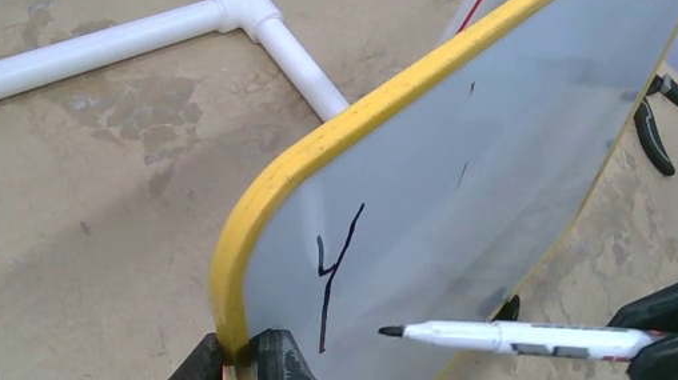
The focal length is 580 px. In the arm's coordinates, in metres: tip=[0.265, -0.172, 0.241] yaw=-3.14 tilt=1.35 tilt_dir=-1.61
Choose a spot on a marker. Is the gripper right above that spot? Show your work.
Marker: at (514, 338)
Spot straight below the gripper: (250, 340)
Offset right in the picture ≈ 0.081 m
Offset up in the picture ≈ 0.009 m
Picture right, in the arm's axes = (cos(yaw), sin(yaw)) = (cos(-3.14), sin(-3.14)) = (-1.000, -0.002)
Picture up, in the arm's axes = (-sin(yaw), cos(yaw)) = (0.002, -1.000)
Move = offset right * picture right + offset up * picture up = 0.081 * (-1.000, -0.002) + 0.009 * (0.002, -1.000) = (-0.081, -0.009) m
Target = tip + move = (0.265, -0.172) + (-0.081, -0.009) = (0.184, -0.181) m
Length of the move = sqrt((-0.081)^2 + (-0.009)^2) = 0.081 m
Lined up (within 0.02 m)? 0.081 >= 0.02, so no
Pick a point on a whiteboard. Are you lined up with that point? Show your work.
Whiteboard: at (435, 184)
Spot straight below the gripper: (250, 340)
Offset right in the picture ≈ 0.055 m
Offset up in the picture ≈ 0.051 m
Picture right, in the arm's axes = (cos(yaw), sin(yaw)) = (cos(-3.14), sin(-3.14)) = (-1.000, -0.002)
Picture up, in the arm's axes = (-sin(yaw), cos(yaw)) = (0.002, -1.000)
Move = offset right * picture right + offset up * picture up = 0.055 * (-1.000, -0.002) + 0.051 * (0.002, -1.000) = (-0.055, -0.051) m
Target = tip + move = (0.265, -0.172) + (-0.055, -0.051) = (0.210, -0.223) m
Length of the move = sqrt((-0.055)^2 + (-0.051)^2) = 0.075 m
Lined up (within 0.02 m)? 0.075 >= 0.02, so no
